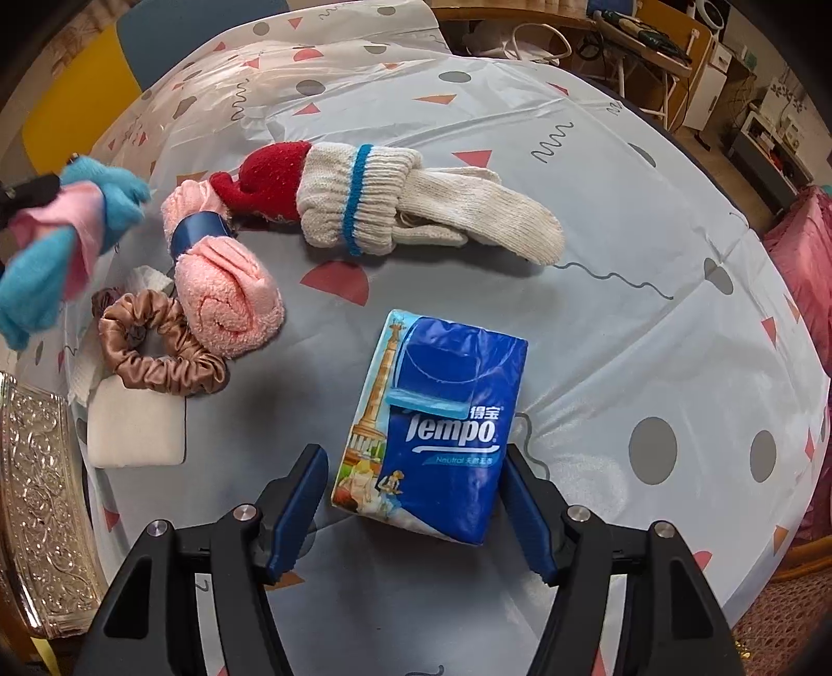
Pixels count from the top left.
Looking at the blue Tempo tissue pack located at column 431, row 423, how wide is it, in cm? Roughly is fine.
5

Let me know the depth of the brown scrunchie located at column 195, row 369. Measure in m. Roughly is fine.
0.12

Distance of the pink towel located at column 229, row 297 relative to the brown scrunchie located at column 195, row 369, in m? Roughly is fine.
0.04

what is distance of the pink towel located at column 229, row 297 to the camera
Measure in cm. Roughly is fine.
11

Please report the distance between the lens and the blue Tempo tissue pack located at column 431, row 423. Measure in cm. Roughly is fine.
10

